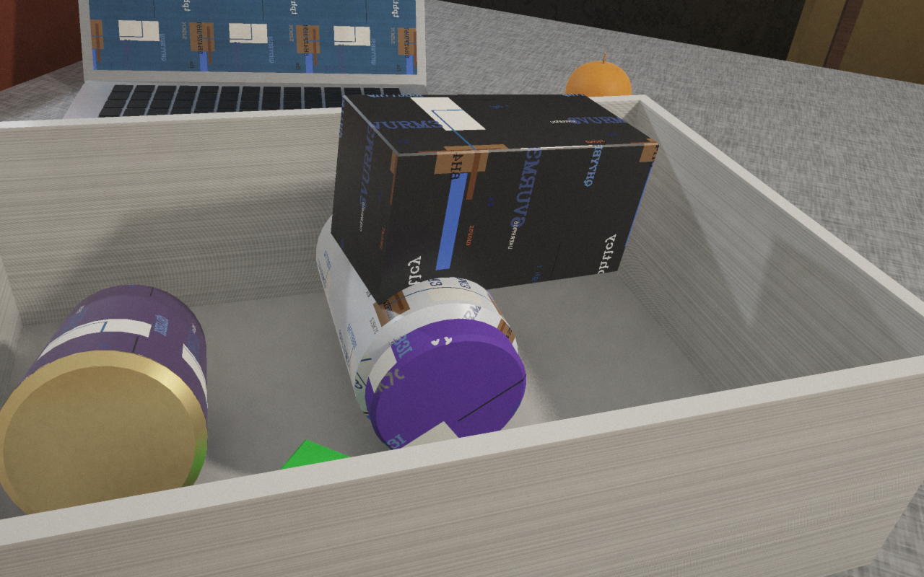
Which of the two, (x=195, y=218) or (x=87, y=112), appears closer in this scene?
(x=195, y=218)

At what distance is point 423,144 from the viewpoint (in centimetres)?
30.2

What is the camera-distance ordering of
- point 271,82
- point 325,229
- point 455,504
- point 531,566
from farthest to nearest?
1. point 271,82
2. point 325,229
3. point 531,566
4. point 455,504

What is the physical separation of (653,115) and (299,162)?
0.210m

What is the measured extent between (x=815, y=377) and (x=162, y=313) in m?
0.254

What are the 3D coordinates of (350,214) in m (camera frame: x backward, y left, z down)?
(-0.344, 0.051, -0.034)

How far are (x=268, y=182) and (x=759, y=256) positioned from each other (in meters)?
0.262

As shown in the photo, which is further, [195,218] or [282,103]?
[282,103]

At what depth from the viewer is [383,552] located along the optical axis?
0.738 ft

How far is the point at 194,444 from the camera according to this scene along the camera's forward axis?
10.24 inches

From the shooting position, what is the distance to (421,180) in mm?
301

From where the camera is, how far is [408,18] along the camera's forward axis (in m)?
0.752

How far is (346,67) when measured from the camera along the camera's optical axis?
746 millimetres

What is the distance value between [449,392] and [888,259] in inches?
16.34

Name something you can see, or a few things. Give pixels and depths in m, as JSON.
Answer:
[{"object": "box", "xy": [484, 188], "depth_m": 0.318}, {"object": "can", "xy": [109, 404], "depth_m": 0.248}]

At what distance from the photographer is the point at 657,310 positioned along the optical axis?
0.470m

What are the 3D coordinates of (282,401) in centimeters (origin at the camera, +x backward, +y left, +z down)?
(-39.0, 9.3, 5.8)

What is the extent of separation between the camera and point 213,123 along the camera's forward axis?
39.1 cm
